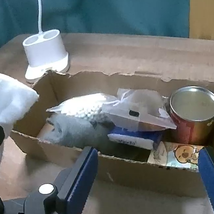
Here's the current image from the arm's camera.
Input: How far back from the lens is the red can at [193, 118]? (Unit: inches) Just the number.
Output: 7.5
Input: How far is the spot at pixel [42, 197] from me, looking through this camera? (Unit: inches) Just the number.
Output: 3.0
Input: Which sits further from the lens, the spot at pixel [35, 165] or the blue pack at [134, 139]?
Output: spot at pixel [35, 165]
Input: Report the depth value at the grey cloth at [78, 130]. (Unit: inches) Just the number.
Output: 8.0
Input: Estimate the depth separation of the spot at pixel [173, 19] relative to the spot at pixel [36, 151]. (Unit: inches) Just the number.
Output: 7.5
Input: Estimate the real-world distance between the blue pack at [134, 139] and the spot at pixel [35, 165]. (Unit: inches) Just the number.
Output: 6.0
